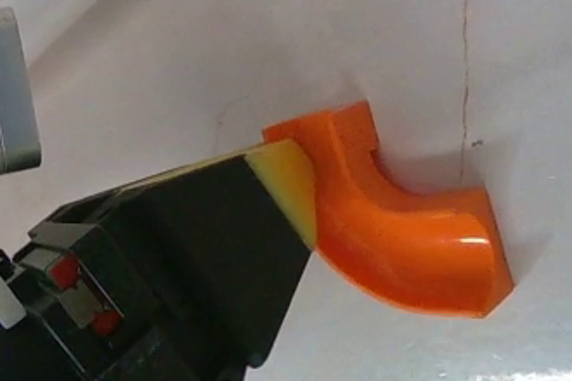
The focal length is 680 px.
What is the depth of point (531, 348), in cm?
19.5
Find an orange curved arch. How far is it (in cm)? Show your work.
Position in the image: (409, 239)
Endpoints: (268, 128), (504, 297)
Apparent size = sqrt((504 - 268)**2 + (297 - 128)**2) = 290 px
Physical size ~ 9.0 cm
Depth = focal length * physical size / apparent size = 680 * 9.0 / 290 = 21.1 cm
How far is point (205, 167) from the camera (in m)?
0.19
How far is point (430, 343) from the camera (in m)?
0.22
